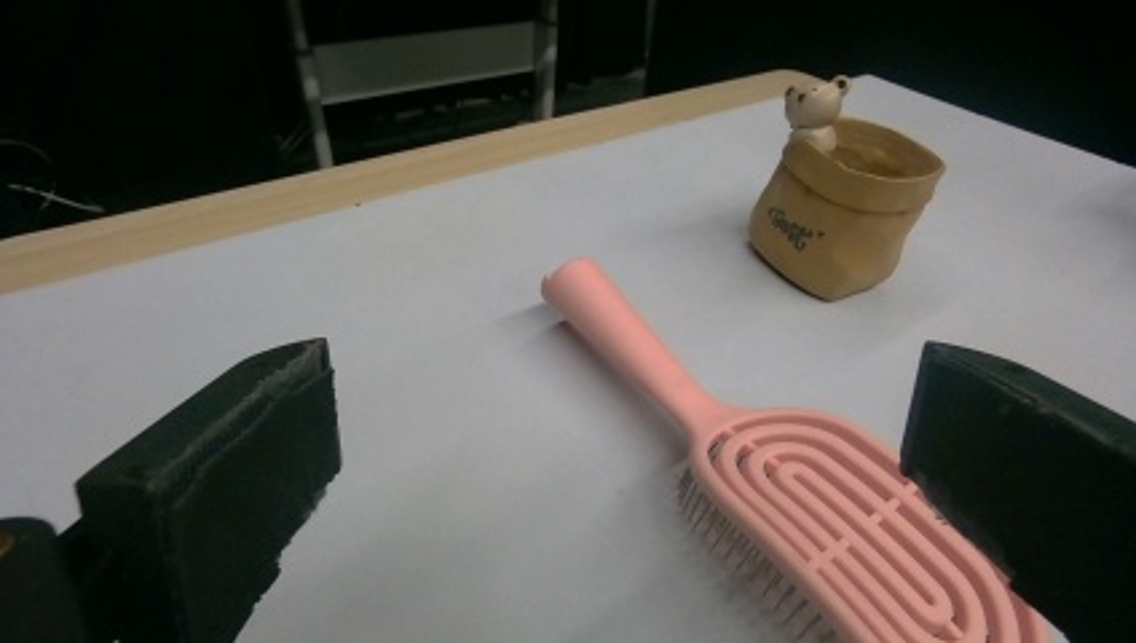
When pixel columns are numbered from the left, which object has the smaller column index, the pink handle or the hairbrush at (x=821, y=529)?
The pink handle
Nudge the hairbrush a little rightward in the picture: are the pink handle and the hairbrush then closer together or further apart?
Further apart
